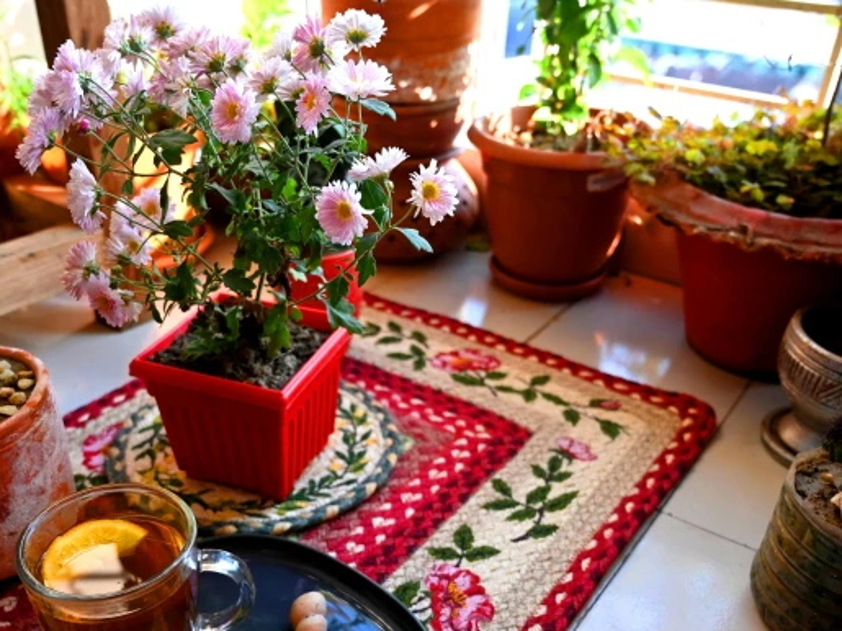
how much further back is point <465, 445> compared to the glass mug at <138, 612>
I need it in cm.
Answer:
28.3 centimetres
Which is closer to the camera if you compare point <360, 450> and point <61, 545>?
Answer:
point <61, 545>
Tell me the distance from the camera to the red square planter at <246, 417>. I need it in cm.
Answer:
68.0 centimetres
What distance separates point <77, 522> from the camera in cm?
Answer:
55.7 centimetres
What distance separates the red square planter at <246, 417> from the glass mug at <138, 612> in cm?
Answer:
18.8 centimetres
